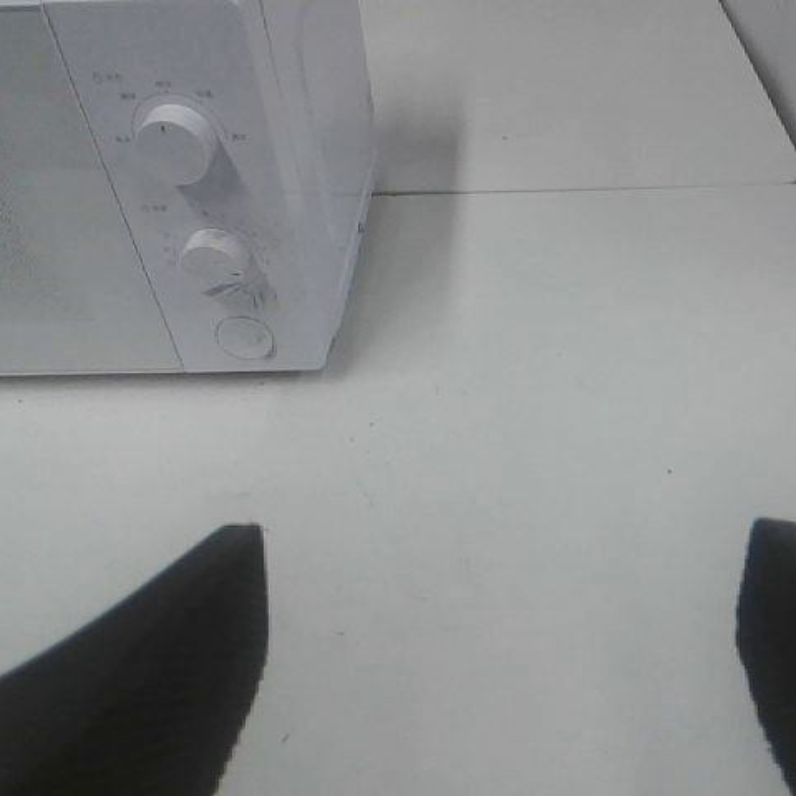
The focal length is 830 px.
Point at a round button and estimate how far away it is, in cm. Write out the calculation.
Position in the image: (246, 339)
Edge pixels: (218, 338), (272, 338)
Size in the image = 272 - 218 = 54 px
Actual size ~ 3.4 cm
Depth = focal length * actual size / size in the image = 830 * 3.4 / 54 = 52.3 cm
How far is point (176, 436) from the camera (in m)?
0.53
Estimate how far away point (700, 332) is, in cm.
58.5
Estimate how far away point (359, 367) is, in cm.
56.8
